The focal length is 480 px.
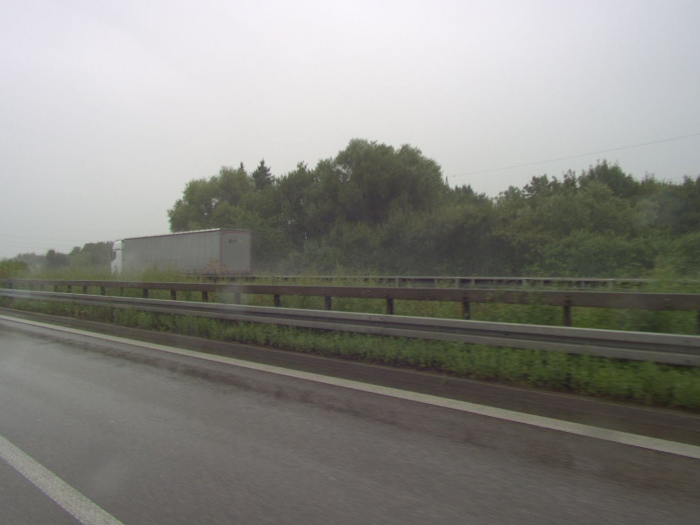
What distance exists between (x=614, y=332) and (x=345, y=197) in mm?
41576

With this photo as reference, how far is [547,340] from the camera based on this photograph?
6030 millimetres

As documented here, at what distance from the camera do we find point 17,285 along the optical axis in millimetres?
20983

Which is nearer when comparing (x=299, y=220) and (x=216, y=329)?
(x=216, y=329)

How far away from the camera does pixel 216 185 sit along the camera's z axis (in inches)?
2475

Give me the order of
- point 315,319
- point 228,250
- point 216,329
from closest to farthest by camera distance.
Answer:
point 315,319, point 216,329, point 228,250

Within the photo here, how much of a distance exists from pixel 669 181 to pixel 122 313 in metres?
54.9

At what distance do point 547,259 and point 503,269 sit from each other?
2.57 metres

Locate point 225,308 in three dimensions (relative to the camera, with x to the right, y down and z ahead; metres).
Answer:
(-2.58, 0.93, 9.82)

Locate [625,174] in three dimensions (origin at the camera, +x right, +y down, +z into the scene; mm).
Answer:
(28037, -8740, 51029)

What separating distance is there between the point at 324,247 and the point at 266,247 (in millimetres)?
16304

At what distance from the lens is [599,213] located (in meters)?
36.5

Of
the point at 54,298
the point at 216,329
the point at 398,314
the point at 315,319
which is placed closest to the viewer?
the point at 398,314

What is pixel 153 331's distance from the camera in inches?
439

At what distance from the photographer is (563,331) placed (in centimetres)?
586

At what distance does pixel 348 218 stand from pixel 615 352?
149ft

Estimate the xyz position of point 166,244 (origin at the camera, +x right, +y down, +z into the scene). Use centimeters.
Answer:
(-1383, -130, 3544)

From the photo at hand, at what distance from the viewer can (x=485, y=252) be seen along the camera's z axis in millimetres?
31235

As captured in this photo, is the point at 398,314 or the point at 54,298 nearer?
the point at 398,314

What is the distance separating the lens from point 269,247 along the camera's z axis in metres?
31.5

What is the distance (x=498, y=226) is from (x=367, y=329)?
2498cm

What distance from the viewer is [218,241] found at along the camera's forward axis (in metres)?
31.4

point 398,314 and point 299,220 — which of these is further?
point 299,220
